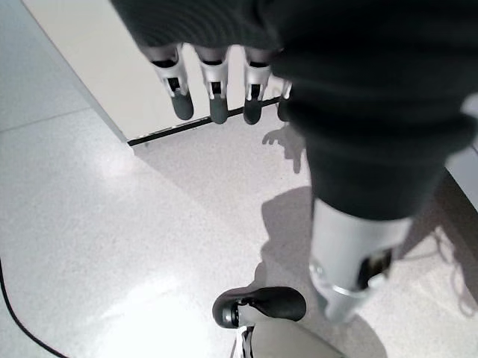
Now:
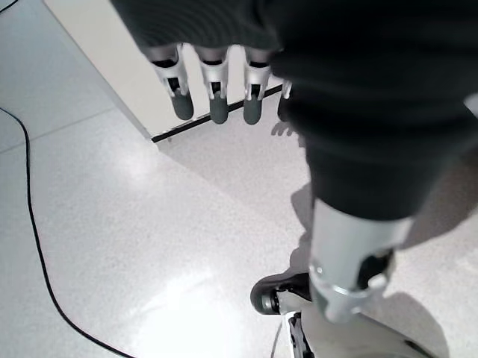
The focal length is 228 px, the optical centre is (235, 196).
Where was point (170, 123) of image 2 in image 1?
[148, 128]
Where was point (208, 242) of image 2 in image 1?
[176, 251]
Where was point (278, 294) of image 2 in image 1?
[239, 307]
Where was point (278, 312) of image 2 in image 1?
[237, 326]
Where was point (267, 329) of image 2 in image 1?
[226, 342]
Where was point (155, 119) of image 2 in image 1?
[133, 124]
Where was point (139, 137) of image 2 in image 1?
[115, 139]
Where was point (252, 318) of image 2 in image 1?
[212, 331]
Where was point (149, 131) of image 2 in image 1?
[124, 135]
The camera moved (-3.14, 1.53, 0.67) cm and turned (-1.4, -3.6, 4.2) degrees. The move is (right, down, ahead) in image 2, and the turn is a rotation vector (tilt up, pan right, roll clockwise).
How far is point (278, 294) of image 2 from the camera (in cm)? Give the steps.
Match in image 1: (239, 307)
Lens distortion: small
Corrected for the turn = (239, 307) rotated by (1.4, 3.6, -4.2) degrees = (261, 300)
Parallax in x = 261 - 278 = -17 px
Pixels from centre = 261 - 235 = 26 px
Depth = (focal length × move right - pixels from centre × move ahead) / parallax = (228 × (-3.14) - 26 × 0.67) / (-17) = (-715.92 - 17.42) / (-17) = -733.34 / (-17) = 43.1 cm
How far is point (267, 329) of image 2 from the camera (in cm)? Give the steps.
Match in image 1: (226, 342)
Lens distortion: small
Corrected for the turn = (226, 342) rotated by (1.4, 3.6, -4.2) degrees = (251, 334)
Parallax in x = 251 - 267 = -16 px
Pixels from centre = 251 - 235 = 16 px
Depth = (focal length × move right - pixels from centre × move ahead) / parallax = (228 × (-3.14) - 16 × 0.67) / (-16) = (-715.92 - 10.72) / (-16) = -726.64 / (-16) = 45.4 cm
